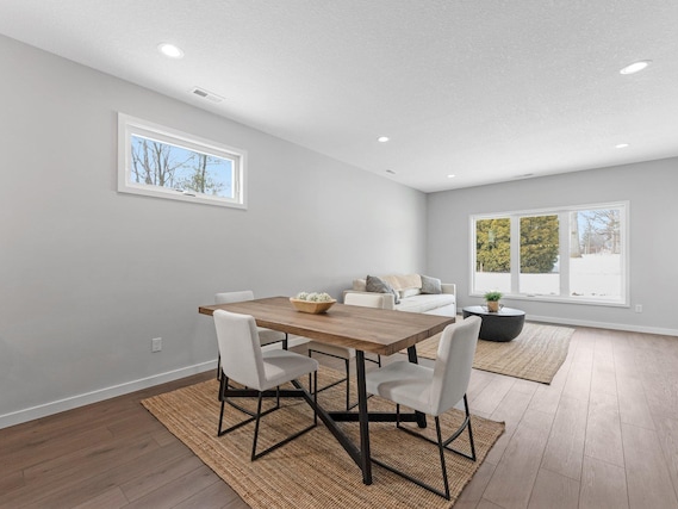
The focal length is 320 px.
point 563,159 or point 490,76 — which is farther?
point 563,159

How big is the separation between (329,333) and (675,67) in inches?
131

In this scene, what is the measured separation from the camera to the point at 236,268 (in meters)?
3.45

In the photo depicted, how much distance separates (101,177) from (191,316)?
1435mm

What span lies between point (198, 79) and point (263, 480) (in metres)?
2.93

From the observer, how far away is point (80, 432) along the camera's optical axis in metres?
2.06

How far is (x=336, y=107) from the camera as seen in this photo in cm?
319

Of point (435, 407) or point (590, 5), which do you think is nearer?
point (435, 407)

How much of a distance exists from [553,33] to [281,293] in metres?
3.40

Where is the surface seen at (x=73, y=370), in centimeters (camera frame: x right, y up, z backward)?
(-204, -89, -236)

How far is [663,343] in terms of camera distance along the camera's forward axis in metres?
4.37

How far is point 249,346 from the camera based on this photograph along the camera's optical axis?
1705mm

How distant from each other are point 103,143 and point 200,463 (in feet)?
8.19

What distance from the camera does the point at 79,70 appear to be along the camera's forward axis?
2.41 metres

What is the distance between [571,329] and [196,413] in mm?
5497

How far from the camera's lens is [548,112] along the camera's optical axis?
330 cm

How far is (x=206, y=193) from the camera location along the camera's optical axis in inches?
130

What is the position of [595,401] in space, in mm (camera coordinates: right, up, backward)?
(2068, -1186, -2640)

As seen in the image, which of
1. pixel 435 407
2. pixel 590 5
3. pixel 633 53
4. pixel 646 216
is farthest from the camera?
pixel 646 216

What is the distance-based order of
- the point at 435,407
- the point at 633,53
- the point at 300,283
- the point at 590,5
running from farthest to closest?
1. the point at 300,283
2. the point at 633,53
3. the point at 590,5
4. the point at 435,407

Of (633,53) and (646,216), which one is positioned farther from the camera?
(646,216)

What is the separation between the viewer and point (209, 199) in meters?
3.21

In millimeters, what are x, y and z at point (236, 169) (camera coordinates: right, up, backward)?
(-1165, 957, -3550)
